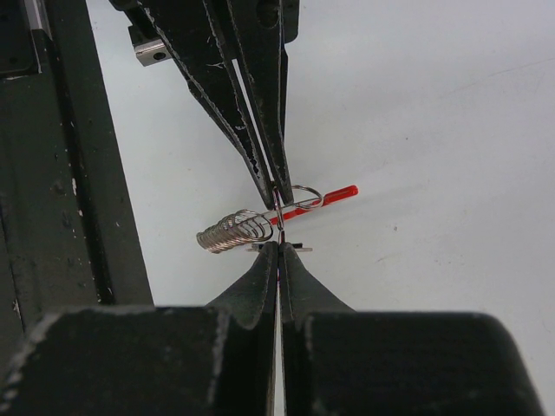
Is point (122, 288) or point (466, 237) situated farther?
point (466, 237)

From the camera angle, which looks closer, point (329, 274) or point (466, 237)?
point (329, 274)

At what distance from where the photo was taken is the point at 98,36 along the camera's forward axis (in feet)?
1.042

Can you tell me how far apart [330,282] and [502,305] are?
0.650 feet

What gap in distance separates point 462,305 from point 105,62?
0.433m

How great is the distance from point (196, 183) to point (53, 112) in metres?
0.140

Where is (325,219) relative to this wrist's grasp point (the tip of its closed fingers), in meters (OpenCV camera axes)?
(0.045, -0.007, 0.191)

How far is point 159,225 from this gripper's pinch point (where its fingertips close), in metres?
0.194

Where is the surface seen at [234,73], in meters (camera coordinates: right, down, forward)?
(-0.017, -0.051, 0.125)

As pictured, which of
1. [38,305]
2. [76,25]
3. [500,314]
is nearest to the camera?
[38,305]

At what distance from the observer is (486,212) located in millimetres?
375

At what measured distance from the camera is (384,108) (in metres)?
0.366

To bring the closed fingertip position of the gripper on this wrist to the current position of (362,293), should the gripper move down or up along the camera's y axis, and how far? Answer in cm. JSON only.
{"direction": "down", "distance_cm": 6.6}

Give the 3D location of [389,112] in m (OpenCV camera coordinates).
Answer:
(0.118, -0.107, 0.367)

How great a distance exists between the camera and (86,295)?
0.946 ft

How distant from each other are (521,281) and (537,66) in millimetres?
263

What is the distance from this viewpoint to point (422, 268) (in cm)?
35.3

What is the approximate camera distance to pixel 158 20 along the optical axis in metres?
0.109

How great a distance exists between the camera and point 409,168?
1.193 ft

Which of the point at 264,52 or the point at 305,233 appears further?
the point at 305,233

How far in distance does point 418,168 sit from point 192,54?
1.006ft

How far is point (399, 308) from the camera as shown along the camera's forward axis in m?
0.343

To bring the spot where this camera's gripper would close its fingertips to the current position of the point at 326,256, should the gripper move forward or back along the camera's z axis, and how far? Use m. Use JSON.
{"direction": "forward", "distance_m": 0.186}

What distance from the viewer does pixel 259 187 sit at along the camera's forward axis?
152mm

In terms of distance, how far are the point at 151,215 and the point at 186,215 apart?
1.24 inches

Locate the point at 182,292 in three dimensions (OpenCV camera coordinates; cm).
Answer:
(-9.0, 7.5, 30.7)

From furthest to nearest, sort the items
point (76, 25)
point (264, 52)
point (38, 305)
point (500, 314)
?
1. point (500, 314)
2. point (76, 25)
3. point (38, 305)
4. point (264, 52)
